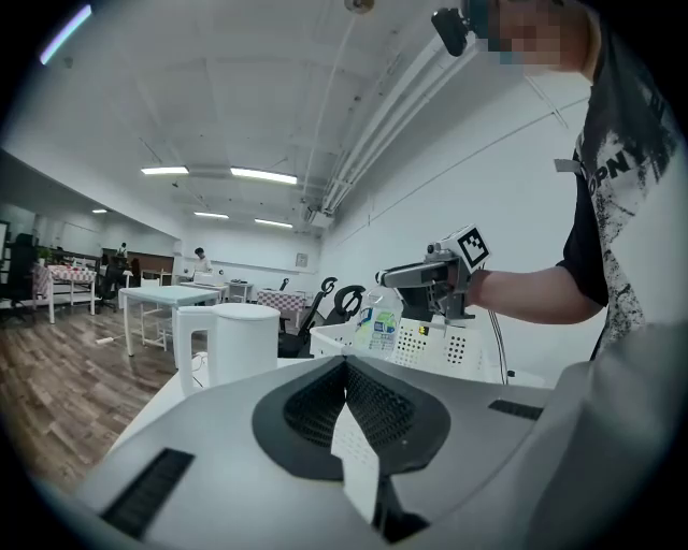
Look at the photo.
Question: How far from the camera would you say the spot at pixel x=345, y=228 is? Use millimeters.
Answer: 3748 mm

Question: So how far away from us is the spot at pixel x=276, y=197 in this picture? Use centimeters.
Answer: 430.7 cm

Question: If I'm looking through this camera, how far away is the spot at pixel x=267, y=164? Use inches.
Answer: 120.6 in

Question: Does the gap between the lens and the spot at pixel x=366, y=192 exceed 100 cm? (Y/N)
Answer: Y

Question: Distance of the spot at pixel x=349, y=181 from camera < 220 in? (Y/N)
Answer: Y

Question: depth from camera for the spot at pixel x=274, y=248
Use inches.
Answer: 213.0 in

